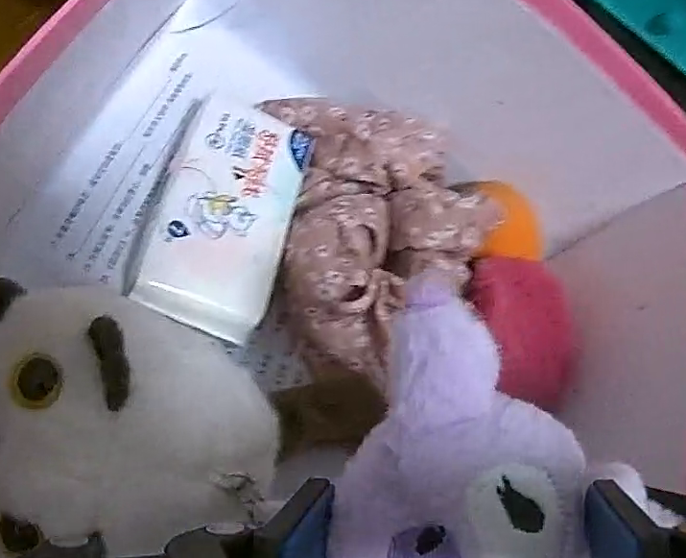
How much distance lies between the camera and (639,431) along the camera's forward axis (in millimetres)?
218

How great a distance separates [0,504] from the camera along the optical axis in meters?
0.12

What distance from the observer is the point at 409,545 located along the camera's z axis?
0.14 meters

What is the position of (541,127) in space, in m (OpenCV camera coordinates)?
(0.076, -0.060, 0.268)

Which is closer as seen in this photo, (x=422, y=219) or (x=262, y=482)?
(x=262, y=482)

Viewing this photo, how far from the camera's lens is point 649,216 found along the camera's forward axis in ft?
0.89

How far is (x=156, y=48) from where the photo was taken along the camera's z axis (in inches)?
10.00

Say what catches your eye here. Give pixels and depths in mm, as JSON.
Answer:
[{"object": "pink floral cloth", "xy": [374, 219], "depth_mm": 244}, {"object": "pink pompom", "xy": [528, 325], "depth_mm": 249}, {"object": "orange ball", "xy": [508, 219], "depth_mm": 274}, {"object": "tissue pack", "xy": [221, 219], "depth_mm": 223}, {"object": "white panda plush", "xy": [106, 401], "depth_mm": 135}, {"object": "purple plush toy", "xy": [451, 555], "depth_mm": 133}]

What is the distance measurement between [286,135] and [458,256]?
0.07 meters

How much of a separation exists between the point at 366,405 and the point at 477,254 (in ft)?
0.24

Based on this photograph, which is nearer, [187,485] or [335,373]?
[187,485]

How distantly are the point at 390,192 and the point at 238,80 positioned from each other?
76 mm

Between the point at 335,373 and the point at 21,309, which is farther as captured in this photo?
the point at 335,373

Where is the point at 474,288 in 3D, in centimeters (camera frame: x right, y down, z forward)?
(4.7, 0.3, 25.6)

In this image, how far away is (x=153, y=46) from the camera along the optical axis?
253 millimetres

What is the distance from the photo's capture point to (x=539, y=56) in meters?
0.24

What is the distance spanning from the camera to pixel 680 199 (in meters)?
0.26

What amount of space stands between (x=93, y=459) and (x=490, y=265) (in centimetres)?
17.1
